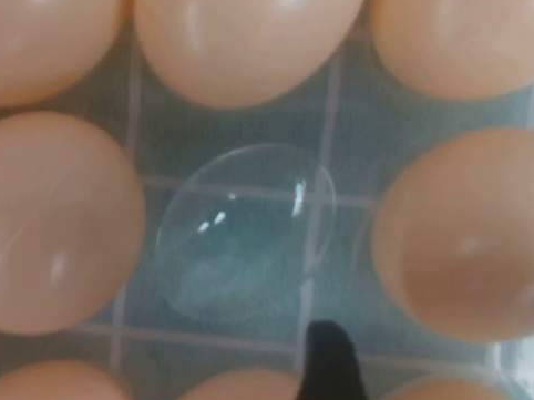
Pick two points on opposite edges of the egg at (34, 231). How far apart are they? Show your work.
Actual size ≈ 4.7 cm
Edges: (34, 113), (34, 334)
Size in pixels = 334 - 113 = 221 px
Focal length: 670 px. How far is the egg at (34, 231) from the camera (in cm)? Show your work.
Depth = focal length · actual size / size in pixels = 670 · 4.7 / 221 = 14.2 cm
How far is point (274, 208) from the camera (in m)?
0.17
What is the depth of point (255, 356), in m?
0.18
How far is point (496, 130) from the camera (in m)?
0.14
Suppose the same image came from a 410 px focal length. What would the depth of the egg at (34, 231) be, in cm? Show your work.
Depth = focal length · actual size / size in pixels = 410 · 4.7 / 221 = 8.7 cm
